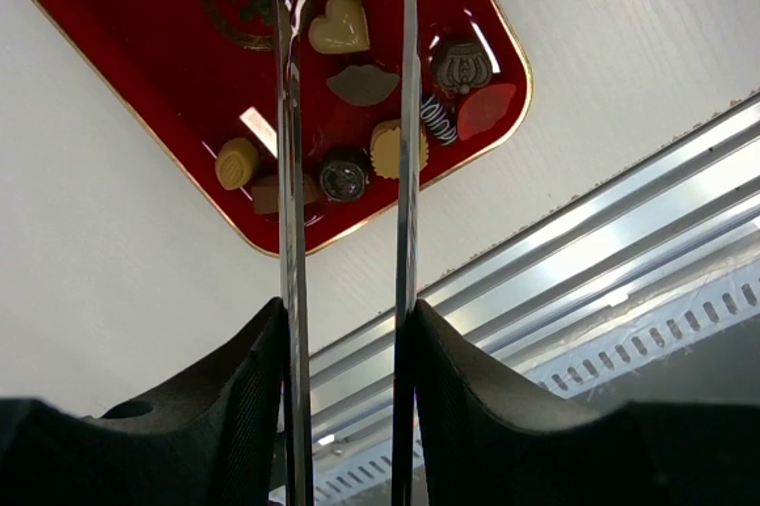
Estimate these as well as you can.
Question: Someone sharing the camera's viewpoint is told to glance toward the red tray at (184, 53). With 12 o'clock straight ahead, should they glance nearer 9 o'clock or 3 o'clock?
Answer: 9 o'clock

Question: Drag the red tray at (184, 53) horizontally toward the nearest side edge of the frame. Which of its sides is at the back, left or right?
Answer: right

